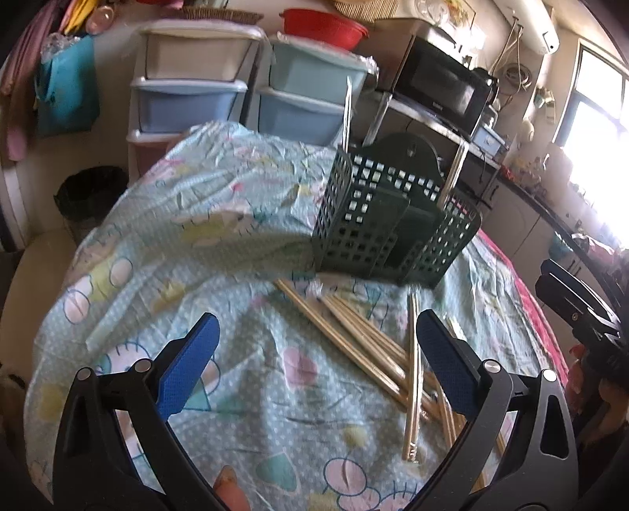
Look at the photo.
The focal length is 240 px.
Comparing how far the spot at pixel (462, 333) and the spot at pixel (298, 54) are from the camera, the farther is the spot at pixel (298, 54).
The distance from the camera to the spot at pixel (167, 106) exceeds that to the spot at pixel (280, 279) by twenty-five centimetres.
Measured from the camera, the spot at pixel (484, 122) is one hundred four centimetres away.
